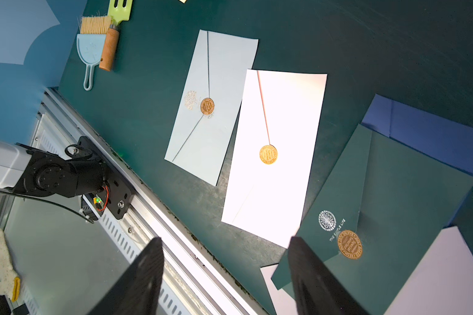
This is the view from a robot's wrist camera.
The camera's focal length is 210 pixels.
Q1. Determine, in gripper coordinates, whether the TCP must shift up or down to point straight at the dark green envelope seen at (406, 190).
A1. down

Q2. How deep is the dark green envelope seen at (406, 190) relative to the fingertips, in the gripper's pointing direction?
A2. ~11.5 cm

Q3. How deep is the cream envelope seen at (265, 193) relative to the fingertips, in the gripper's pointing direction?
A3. ~16.6 cm

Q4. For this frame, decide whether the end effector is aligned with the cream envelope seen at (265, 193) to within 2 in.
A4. no

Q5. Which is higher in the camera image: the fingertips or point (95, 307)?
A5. the fingertips

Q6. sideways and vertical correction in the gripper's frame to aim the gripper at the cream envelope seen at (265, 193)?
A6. right 6.0 cm, down 11.4 cm

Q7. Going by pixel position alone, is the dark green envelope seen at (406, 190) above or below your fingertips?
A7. above

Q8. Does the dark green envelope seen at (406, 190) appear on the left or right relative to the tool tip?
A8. right

